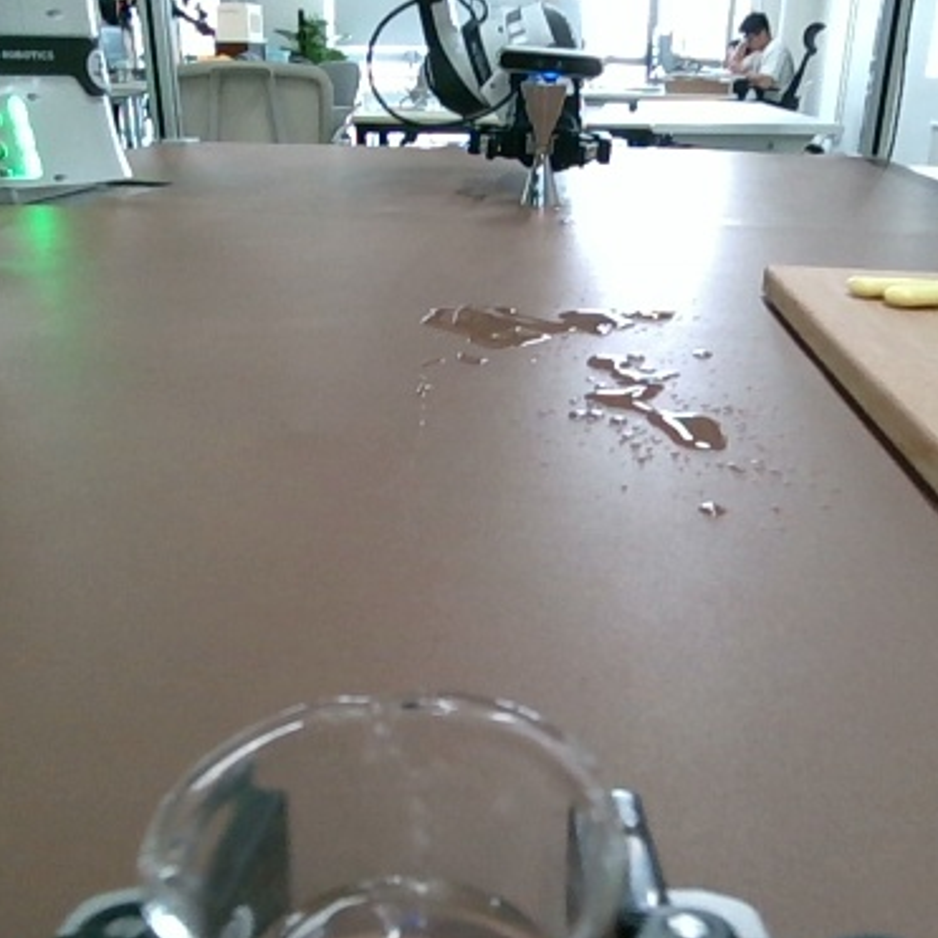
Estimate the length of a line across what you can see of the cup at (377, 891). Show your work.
True size ≈ 6.2 cm
Opposite edges: (145, 891), (623, 891)
Size in the image = 623 - 145 = 478 px
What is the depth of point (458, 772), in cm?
15.2
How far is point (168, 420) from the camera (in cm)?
38.4
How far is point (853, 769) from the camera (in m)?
0.200
